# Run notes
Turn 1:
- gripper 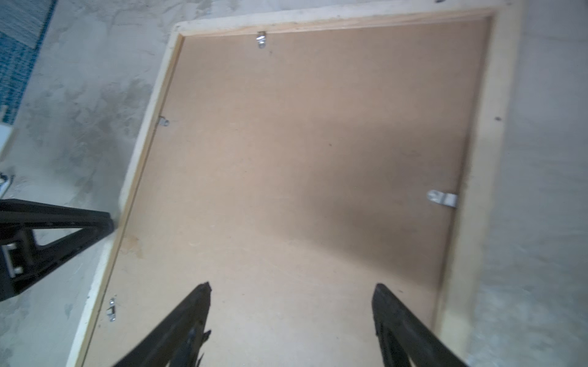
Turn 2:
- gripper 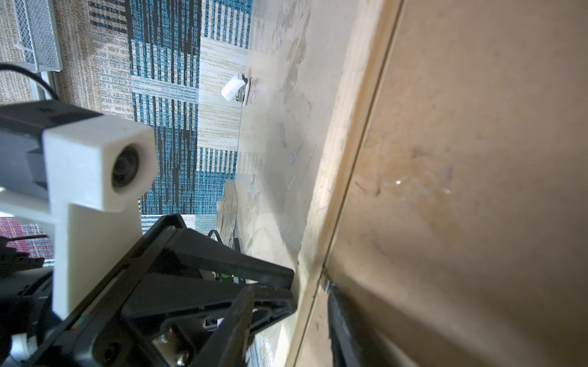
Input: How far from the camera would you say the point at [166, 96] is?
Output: It's 51 centimetres away.
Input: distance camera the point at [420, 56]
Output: Looks like 6 centimetres.
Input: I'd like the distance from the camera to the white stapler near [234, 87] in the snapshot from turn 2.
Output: I'd estimate 40 centimetres.
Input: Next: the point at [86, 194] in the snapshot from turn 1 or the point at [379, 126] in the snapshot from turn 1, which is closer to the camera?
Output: The point at [379, 126] in the snapshot from turn 1 is nearer the lens.
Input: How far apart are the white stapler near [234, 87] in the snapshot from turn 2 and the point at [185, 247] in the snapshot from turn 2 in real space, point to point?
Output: It comes to 34 centimetres.
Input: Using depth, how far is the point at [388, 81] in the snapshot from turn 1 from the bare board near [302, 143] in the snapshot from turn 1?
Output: roughly 9 centimetres
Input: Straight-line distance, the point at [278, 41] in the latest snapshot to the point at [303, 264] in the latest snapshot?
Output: It's about 23 centimetres.
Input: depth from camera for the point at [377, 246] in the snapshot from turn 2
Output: Its depth is about 8 centimetres.
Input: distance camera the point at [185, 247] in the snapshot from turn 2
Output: Roughly 13 centimetres from the viewpoint.
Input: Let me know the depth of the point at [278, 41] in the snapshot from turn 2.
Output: 24 centimetres or so.
